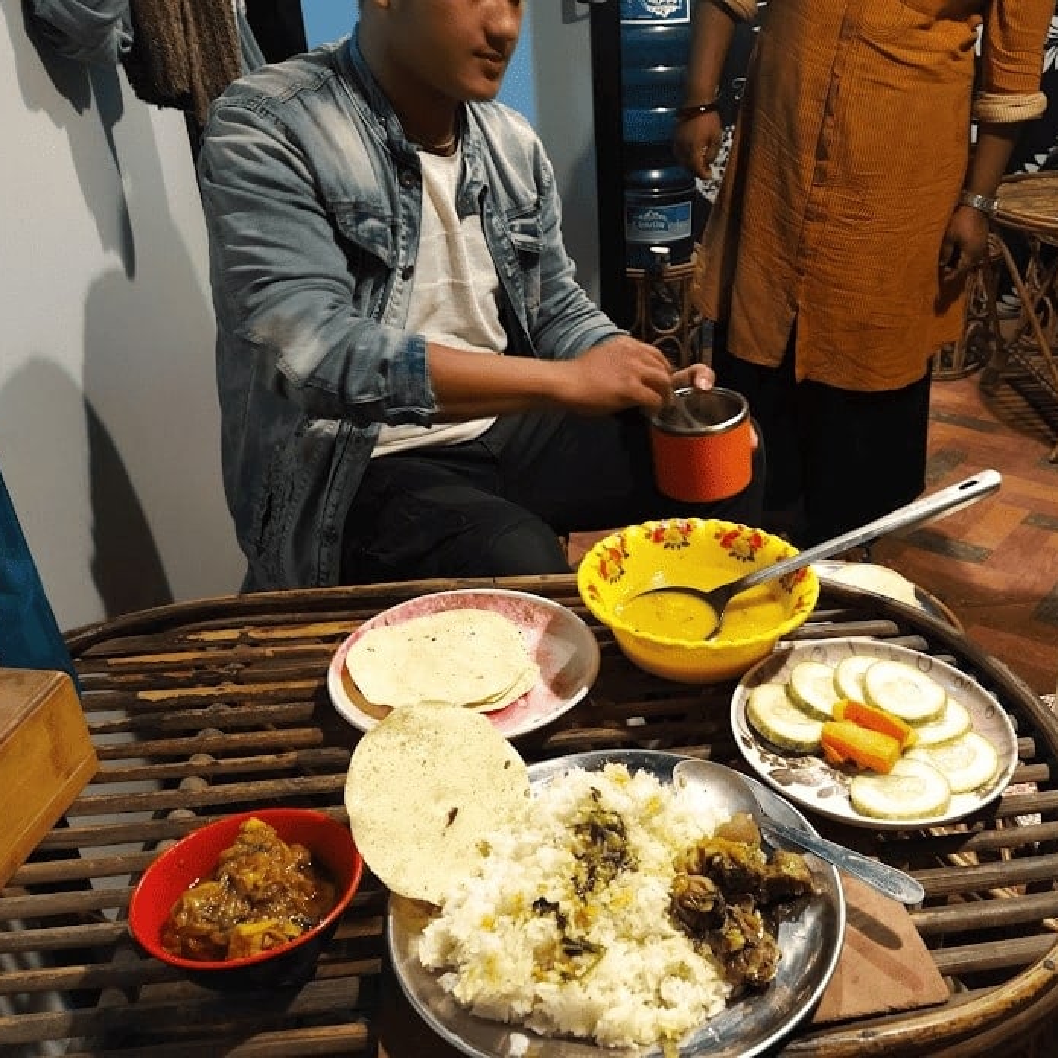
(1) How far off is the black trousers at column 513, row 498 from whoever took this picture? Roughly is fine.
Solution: The range from the camera to the black trousers at column 513, row 498 is 145 centimetres.
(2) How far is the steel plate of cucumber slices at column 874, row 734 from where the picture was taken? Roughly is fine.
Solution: The distance between the lens and the steel plate of cucumber slices at column 874, row 734 is 87 centimetres.
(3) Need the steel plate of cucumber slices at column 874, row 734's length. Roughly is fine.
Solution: Measured along its longest side, the steel plate of cucumber slices at column 874, row 734 is about 20 centimetres.
